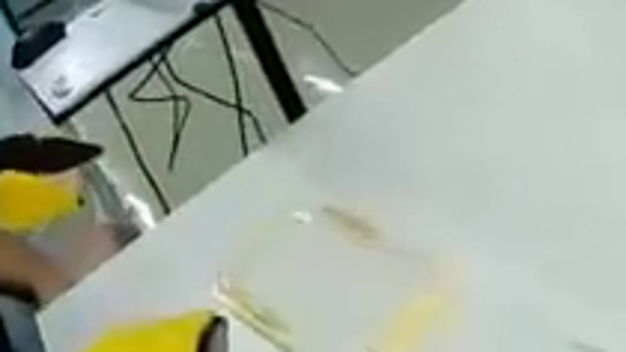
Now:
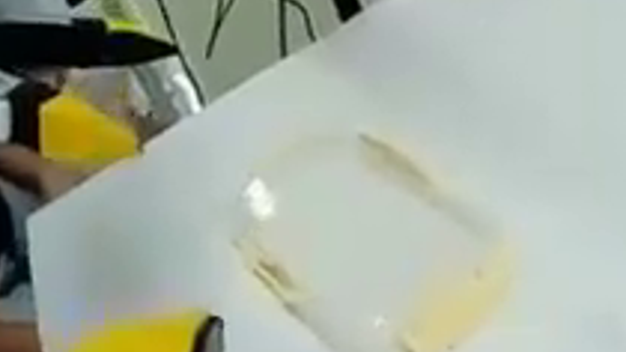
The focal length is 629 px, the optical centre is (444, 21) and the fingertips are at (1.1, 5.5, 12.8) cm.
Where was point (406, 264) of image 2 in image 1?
[372, 299]
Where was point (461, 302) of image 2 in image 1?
[423, 322]
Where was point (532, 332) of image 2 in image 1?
[480, 337]
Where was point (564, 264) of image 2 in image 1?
[503, 283]
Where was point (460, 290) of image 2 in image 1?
[421, 313]
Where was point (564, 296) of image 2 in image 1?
[504, 307]
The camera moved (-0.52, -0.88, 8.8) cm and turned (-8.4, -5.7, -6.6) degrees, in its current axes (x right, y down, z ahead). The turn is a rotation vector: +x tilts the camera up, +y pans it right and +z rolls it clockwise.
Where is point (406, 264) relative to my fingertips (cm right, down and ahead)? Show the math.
Match in image 1: (372, 299)
Lens distortion: too large to triangulate
Depth ≈ 31.5 cm
Right of the camera ≈ -2.0 cm
Down from the camera ≈ 12.8 cm
Offset = (right, down, depth) - fingertips = (-2.0, 12.8, 31.5) - (1.1, 5.5, 12.8) = (-3.1, 7.3, 18.7) cm
Between the fingers? no
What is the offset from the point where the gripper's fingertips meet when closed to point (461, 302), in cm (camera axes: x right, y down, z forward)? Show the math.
Match in image 1: (423, 322)
Lens distortion: too large to triangulate
Depth ≈ 28.5 cm
Right of the camera ≈ 0.8 cm
Down from the camera ≈ 13.7 cm
Offset = (right, down, depth) - fingertips = (0.8, 13.7, 28.5) - (1.1, 5.5, 12.8) = (-0.3, 8.2, 15.7) cm
Between the fingers? no
